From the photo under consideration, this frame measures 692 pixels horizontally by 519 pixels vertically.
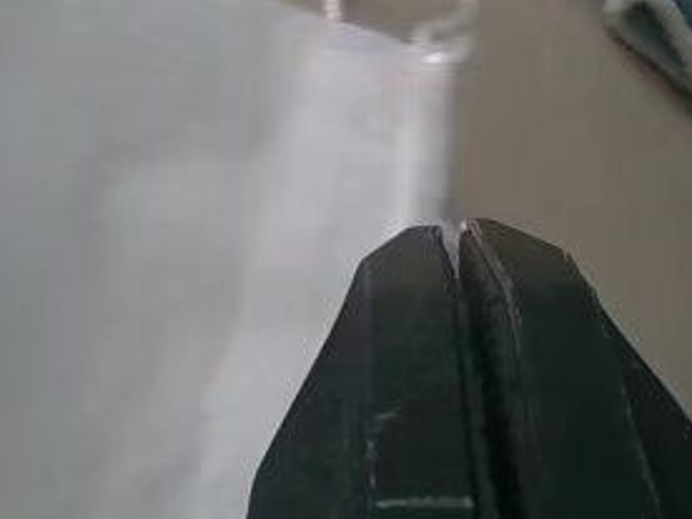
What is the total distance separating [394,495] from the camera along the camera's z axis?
0.062 metres

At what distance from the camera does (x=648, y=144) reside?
306mm

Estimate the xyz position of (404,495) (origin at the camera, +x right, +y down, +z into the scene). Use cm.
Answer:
(0.4, 1.4, 6.2)

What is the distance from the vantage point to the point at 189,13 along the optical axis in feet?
0.607

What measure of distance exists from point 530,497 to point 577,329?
16 millimetres

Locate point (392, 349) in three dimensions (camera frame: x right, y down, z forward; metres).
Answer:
(0.003, 0.006, 0.072)

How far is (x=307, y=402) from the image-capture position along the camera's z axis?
0.070 metres

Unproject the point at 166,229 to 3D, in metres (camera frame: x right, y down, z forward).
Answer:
(-0.029, -0.005, 0.160)

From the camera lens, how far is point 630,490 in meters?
0.062

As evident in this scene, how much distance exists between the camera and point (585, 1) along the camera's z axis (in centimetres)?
30.9

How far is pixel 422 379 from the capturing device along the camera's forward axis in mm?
69

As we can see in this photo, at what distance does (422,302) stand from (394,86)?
0.140 metres

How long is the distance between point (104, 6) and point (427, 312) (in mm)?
116

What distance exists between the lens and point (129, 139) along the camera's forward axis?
16.2 cm

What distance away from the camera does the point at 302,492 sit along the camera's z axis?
0.209 ft
